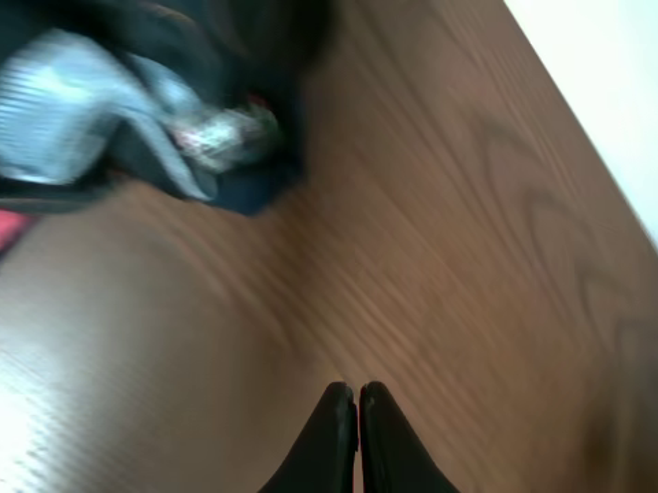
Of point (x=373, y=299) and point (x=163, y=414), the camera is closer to point (x=163, y=414).
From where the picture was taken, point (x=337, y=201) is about 0.347 metres away.
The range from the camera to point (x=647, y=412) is 0.514 metres.
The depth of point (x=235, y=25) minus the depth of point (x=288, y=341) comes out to -0.137 metres.
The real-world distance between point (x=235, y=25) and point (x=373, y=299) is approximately 0.230 metres.
